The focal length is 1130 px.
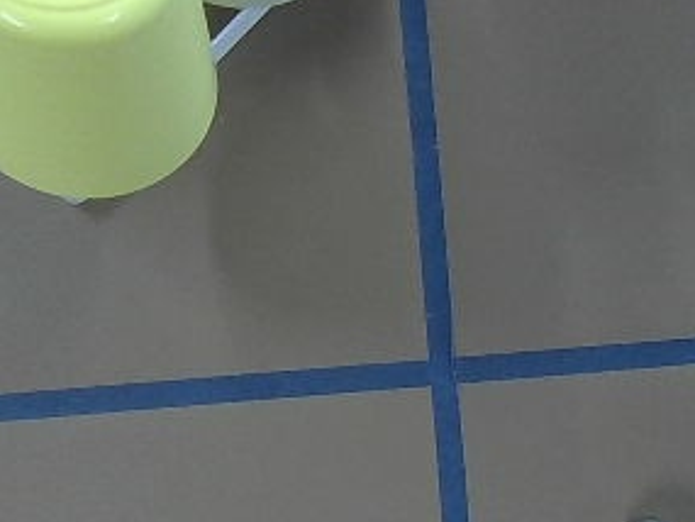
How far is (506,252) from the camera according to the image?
1.374 feet

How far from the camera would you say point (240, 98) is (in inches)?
17.17

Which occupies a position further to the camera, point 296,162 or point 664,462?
point 296,162

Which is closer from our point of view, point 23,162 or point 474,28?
point 23,162

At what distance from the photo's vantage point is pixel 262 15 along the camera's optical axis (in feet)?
1.438

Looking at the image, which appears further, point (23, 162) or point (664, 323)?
point (664, 323)

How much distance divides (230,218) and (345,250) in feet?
0.142

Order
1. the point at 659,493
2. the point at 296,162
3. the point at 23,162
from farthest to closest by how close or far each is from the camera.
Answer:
the point at 296,162, the point at 659,493, the point at 23,162

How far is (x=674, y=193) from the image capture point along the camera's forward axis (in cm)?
41.7

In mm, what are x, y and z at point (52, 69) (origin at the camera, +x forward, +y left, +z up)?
(291, 70, 45)

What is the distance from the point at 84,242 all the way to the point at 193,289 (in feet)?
0.141

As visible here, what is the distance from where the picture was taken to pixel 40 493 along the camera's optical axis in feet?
1.377

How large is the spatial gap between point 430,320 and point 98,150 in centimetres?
14.4

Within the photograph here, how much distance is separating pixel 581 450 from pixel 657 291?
6.6 centimetres

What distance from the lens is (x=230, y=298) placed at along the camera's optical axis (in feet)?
1.394

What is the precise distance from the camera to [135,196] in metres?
0.434

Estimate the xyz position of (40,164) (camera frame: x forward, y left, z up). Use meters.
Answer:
(0.330, 0.083, 0.026)

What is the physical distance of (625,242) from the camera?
416 millimetres

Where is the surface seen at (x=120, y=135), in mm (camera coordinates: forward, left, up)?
(321, 60, 33)

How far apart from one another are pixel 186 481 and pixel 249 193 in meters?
0.107

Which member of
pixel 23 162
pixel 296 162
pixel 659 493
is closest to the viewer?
pixel 23 162

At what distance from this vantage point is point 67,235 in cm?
43.4
